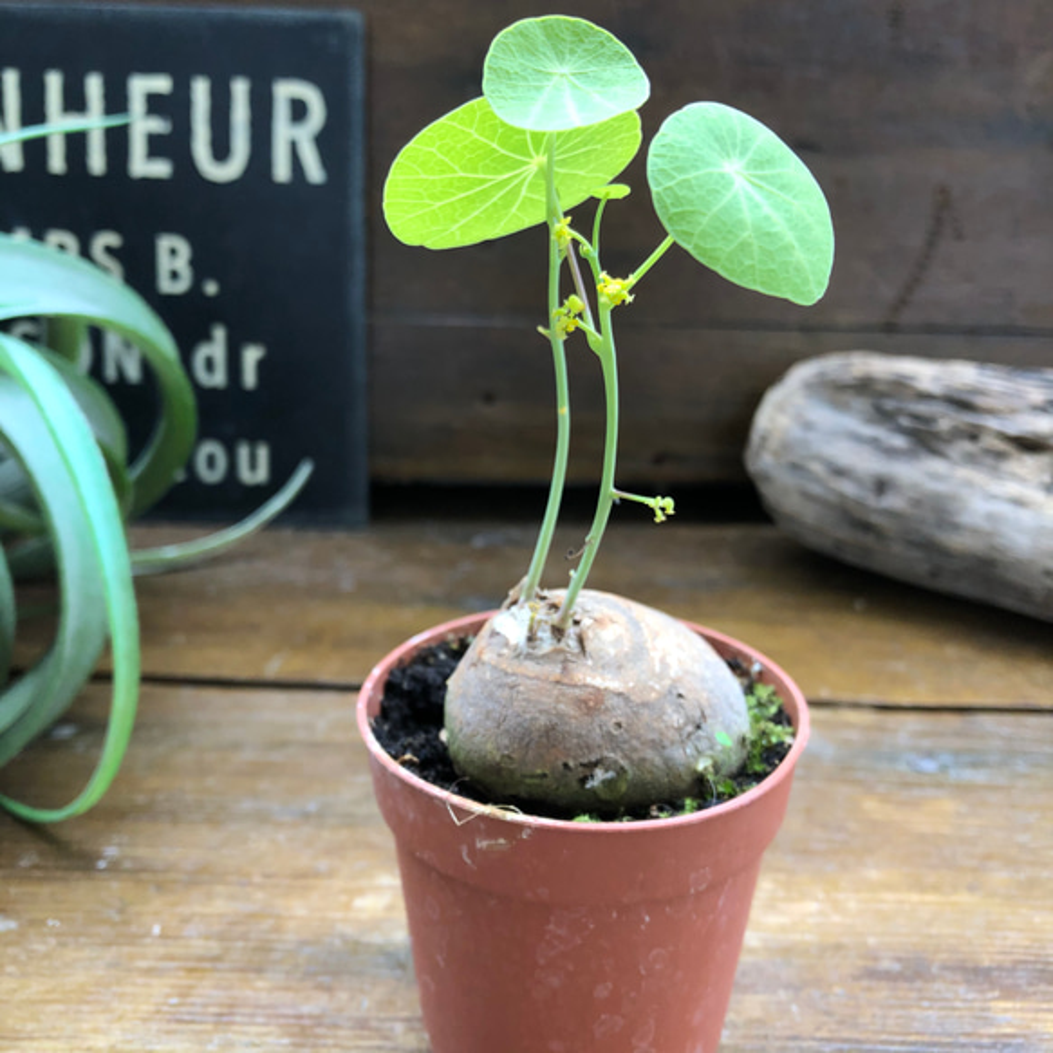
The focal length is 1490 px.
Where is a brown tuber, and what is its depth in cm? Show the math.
Pixel: (595, 707)
Endpoints: (447, 699), (746, 714)
Apparent size = √((746 - 447)² + (714 - 699)²) = 299 px
Physical size ≈ 3.7 cm
Depth = focal length · physical size / apparent size = 1490 · 3.7 / 299 = 18.4 cm
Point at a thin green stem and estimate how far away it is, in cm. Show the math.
Pixel: (562, 389)
Endpoints: (530, 598), (555, 136)
Apparent size = √((555 - 530)² + (598 - 136)²) = 463 px
Physical size ≈ 5.8 cm
Depth = focal length · physical size / apparent size = 1490 · 5.8 / 463 = 18.7 cm
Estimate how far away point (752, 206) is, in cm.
16.5
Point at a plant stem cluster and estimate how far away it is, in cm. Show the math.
Pixel: (605, 353)
Endpoints: (555, 136), (562, 627)
Apparent size = √((562 - 555)² + (627 - 136)²) = 491 px
Physical size ≈ 5.7 cm
Depth = focal length · physical size / apparent size = 1490 · 5.7 / 491 = 17.3 cm
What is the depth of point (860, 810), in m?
0.26
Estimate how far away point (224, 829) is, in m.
0.25
